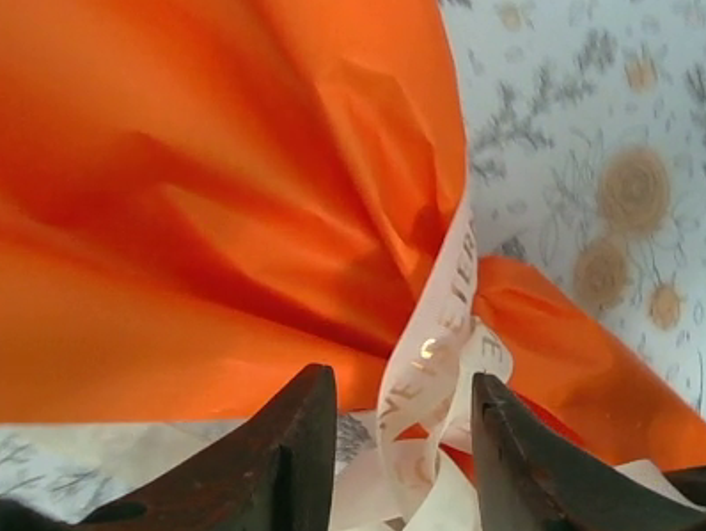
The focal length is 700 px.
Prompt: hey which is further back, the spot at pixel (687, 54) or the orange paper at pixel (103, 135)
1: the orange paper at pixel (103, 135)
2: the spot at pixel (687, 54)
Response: 2

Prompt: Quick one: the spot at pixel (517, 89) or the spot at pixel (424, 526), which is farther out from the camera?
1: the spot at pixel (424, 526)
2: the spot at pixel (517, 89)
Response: 2

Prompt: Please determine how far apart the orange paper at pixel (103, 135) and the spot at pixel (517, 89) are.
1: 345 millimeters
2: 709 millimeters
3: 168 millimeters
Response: 3

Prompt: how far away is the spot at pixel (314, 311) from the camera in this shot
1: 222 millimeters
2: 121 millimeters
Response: 1

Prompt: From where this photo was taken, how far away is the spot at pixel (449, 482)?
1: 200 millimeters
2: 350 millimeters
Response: 1

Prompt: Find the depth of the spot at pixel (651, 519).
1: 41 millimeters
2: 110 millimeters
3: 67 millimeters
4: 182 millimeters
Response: 3

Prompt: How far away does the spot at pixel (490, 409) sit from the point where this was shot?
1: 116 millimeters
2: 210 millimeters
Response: 1

